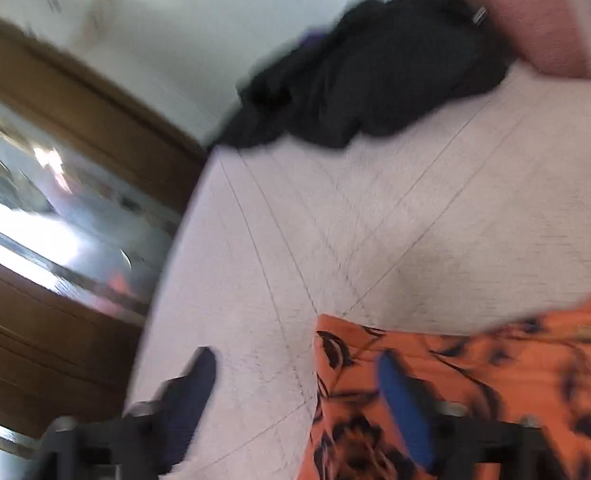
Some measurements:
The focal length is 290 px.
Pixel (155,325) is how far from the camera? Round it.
0.41m.

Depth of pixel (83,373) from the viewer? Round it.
0.54m.

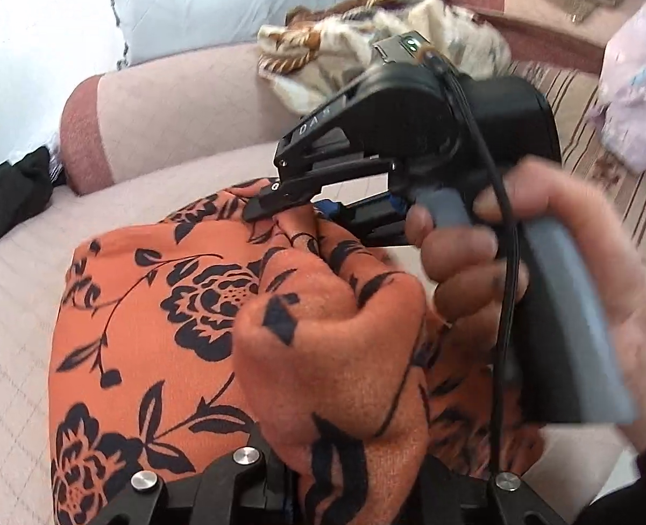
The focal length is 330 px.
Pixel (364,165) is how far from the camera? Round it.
0.14m.

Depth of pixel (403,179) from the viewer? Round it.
0.13m.

